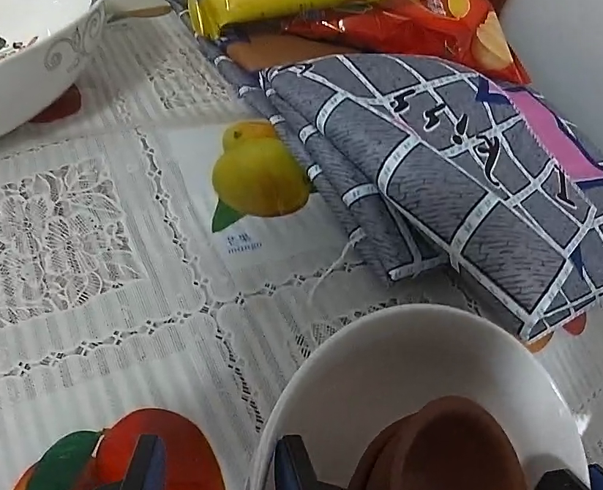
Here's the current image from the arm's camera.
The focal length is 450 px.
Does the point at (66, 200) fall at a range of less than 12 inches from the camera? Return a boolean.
True
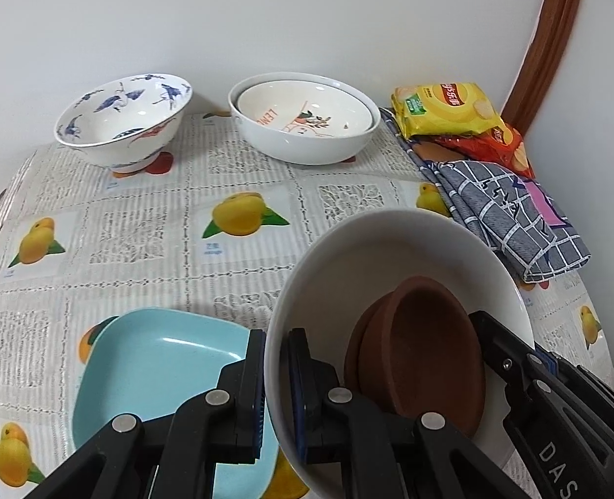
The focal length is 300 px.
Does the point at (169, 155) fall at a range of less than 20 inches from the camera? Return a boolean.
True
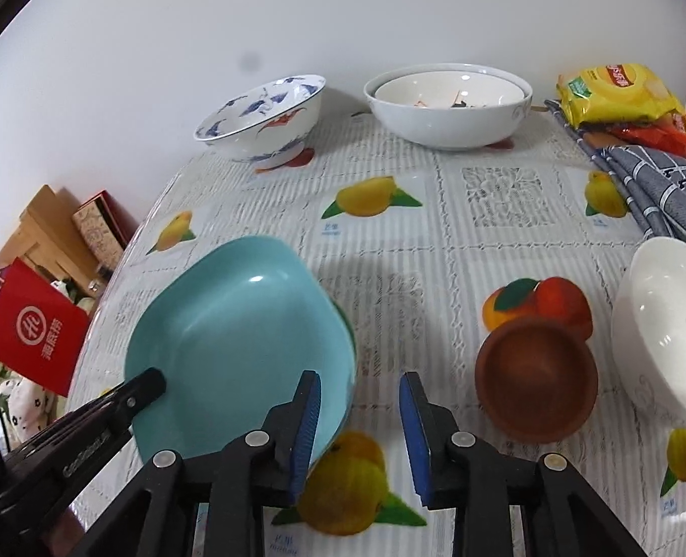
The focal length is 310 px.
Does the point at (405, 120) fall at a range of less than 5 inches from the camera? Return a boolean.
False
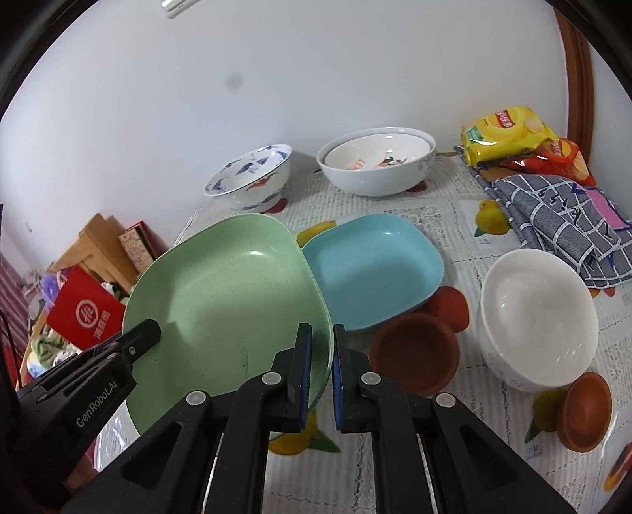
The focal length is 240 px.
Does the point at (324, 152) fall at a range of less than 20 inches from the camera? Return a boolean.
True
